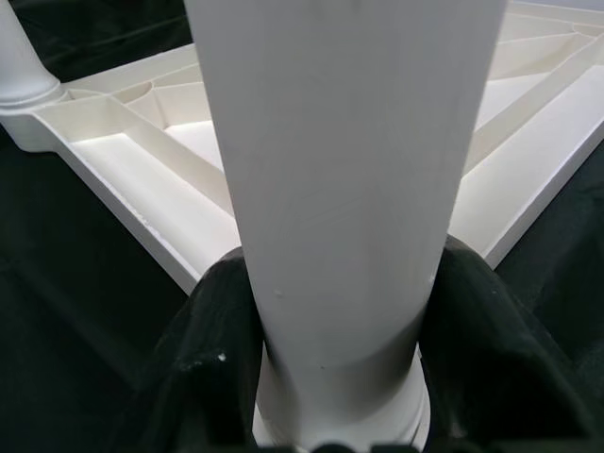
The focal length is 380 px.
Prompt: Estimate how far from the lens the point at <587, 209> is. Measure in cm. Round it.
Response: From where the picture was taken, the point at <587, 209> is about 20 cm away.

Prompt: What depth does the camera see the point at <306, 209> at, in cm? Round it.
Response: Relative to the camera, the point at <306, 209> sits at a depth of 5 cm.

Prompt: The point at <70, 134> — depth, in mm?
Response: The distance between the lens and the point at <70, 134> is 271 mm.

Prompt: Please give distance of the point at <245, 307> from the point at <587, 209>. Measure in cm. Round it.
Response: The 3D distance between the point at <245, 307> and the point at <587, 209> comes to 21 cm.

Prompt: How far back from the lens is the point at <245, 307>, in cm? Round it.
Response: The point at <245, 307> appears at a camera distance of 6 cm.

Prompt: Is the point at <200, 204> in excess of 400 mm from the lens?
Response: No.

